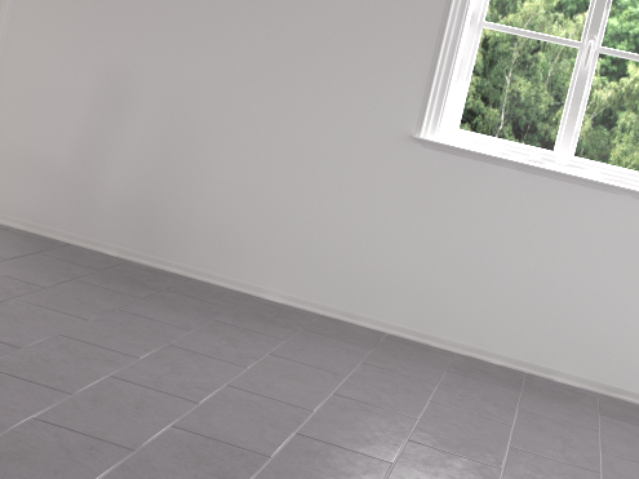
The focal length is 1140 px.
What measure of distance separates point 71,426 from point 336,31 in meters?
2.43

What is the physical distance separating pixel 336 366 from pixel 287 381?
381mm

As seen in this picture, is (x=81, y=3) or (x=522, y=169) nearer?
(x=522, y=169)

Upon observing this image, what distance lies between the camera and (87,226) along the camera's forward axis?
5.29m

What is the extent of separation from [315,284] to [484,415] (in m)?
1.21

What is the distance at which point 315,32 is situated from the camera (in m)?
4.95

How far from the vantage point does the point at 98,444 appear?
3002 mm

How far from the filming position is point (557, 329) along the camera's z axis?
4846 mm

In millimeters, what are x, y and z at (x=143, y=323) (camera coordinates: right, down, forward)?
(-646, 306, 4249)

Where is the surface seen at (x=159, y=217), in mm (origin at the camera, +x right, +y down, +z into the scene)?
(-727, -101, 5203)

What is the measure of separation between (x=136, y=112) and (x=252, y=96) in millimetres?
556

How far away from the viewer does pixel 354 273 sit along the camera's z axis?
5019 mm

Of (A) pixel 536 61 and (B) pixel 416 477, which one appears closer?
(B) pixel 416 477

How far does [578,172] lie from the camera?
4.93 meters

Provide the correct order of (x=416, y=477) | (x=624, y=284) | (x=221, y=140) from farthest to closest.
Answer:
(x=221, y=140)
(x=624, y=284)
(x=416, y=477)

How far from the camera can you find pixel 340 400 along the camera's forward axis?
3.87 metres

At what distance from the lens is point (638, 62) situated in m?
4.85

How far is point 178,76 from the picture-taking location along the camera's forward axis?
511 centimetres

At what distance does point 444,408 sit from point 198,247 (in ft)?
5.19

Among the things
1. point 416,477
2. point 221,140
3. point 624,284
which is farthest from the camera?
point 221,140

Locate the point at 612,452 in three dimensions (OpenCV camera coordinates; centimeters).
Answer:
(101, 73, 402)

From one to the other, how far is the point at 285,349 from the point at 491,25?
172 centimetres
